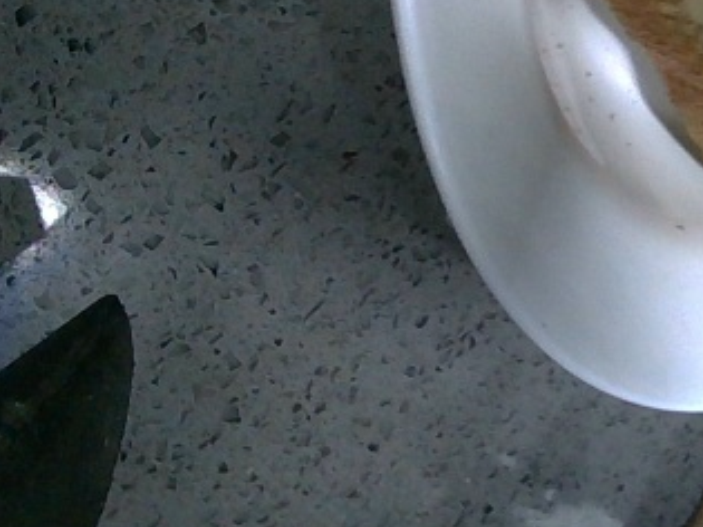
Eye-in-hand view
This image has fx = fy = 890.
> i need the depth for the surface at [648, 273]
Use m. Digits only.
0.143
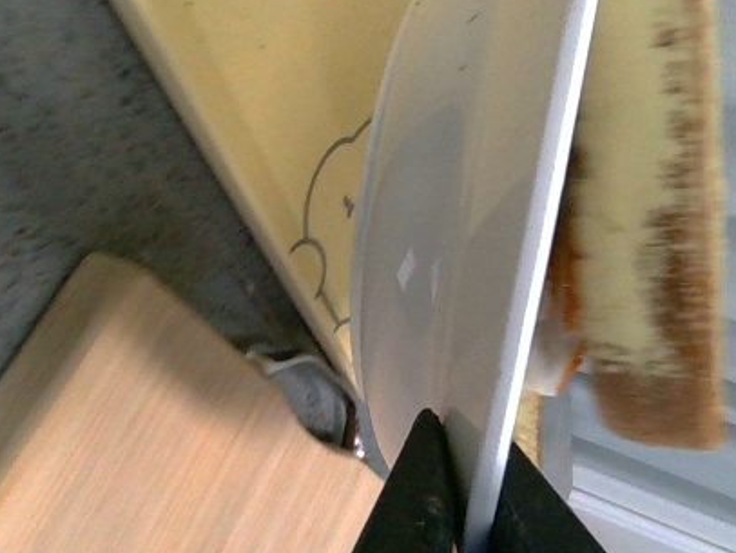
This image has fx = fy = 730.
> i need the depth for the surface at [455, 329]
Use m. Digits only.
0.090
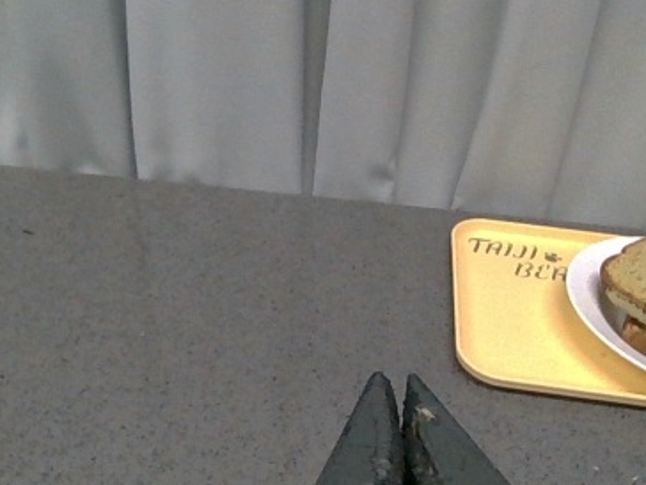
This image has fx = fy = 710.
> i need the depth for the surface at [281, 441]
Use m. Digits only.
0.450
